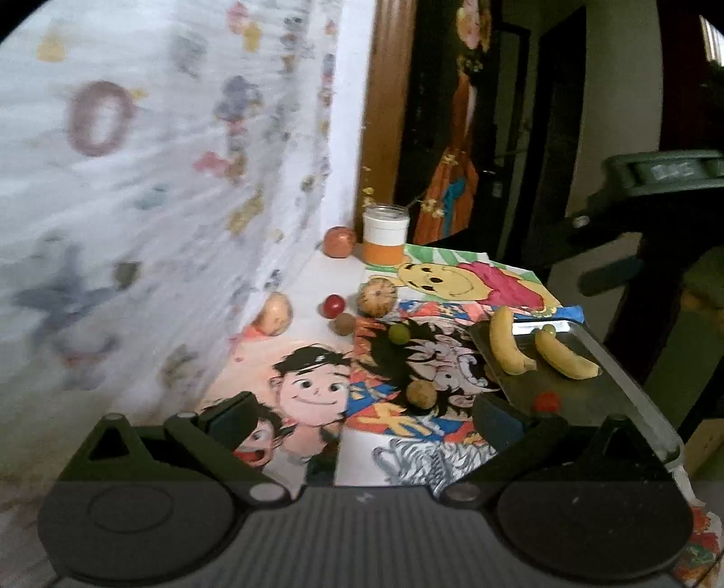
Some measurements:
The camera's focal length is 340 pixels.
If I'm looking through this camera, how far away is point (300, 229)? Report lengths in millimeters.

Approximately 428 mm.

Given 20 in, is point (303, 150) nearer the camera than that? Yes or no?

Yes

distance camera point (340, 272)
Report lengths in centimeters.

Somewhere near 59.1 cm.

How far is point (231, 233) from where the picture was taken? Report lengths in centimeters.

About 24.3 cm from the camera.

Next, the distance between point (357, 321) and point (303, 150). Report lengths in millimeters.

About 235 mm apart.

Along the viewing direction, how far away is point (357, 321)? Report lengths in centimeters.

Somewhere near 44.4 cm.

